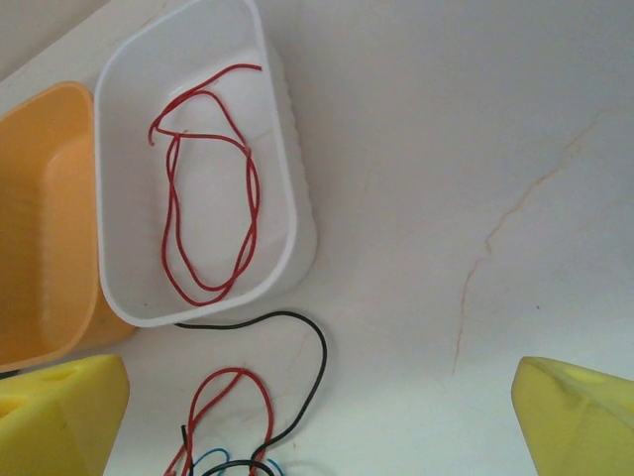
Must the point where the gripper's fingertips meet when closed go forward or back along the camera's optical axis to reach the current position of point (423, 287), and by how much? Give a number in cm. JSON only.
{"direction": "forward", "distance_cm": 16.6}

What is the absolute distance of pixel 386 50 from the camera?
0.997 ft

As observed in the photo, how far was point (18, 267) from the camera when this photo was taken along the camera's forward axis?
38.6cm

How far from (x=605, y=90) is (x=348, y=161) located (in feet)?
0.56

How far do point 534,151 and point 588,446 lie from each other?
0.730 feet

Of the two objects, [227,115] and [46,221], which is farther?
[46,221]

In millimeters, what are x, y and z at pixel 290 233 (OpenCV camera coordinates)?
(-14, -3, 232)

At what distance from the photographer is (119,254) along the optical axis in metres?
0.30

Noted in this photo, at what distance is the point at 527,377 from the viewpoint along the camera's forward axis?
0.292 ft

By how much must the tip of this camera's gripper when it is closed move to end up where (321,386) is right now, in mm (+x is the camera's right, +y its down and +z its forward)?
(3, 71, 180)

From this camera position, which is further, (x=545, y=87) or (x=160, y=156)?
(x=160, y=156)

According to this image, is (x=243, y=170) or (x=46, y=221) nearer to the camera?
(x=243, y=170)

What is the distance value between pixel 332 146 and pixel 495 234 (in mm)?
137

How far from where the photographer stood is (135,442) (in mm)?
326

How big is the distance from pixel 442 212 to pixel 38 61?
1.747ft

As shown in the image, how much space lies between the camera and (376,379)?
0.856 ft

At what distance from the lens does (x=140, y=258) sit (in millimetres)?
318

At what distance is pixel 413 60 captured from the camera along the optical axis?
0.29 metres

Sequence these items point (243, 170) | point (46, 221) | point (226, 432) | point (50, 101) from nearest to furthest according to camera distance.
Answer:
point (226, 432) → point (243, 170) → point (50, 101) → point (46, 221)

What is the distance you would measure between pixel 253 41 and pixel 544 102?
23.3 centimetres

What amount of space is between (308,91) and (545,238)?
0.689 ft

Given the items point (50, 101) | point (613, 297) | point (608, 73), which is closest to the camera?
point (613, 297)

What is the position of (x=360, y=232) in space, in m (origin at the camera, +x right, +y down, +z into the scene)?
(0.033, -0.004, 0.284)

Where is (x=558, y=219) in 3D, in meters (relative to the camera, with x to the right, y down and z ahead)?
(0.149, -0.011, 0.237)

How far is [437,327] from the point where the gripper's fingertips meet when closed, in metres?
0.18

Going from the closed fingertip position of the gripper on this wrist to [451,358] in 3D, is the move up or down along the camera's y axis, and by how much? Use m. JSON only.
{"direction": "down", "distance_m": 0.043}

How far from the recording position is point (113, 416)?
0.294 ft
